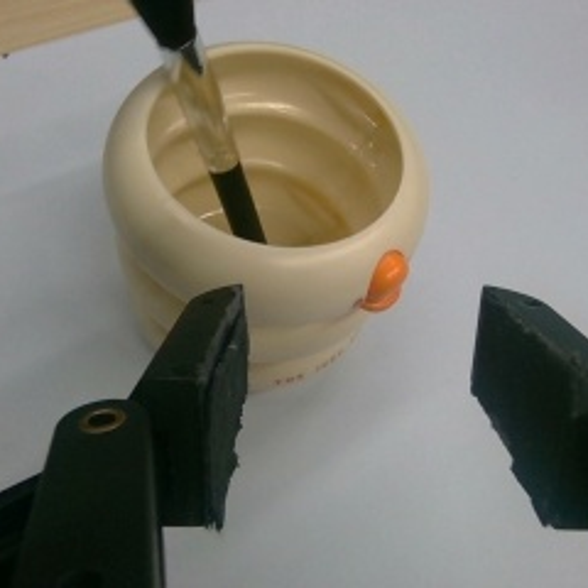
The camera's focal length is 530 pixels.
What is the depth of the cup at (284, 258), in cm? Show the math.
Real size ≈ 12.2 cm
Opposite edges: (231, 46), (313, 374)
Size in pixels = √((313 - 231)² + (374 - 46)²) = 338 px
Depth = focal length · real size / size in pixels = 530 · 12.2 / 338 = 19.1 cm
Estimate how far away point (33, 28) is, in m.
0.323
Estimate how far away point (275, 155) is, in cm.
21.4
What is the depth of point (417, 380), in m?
0.246
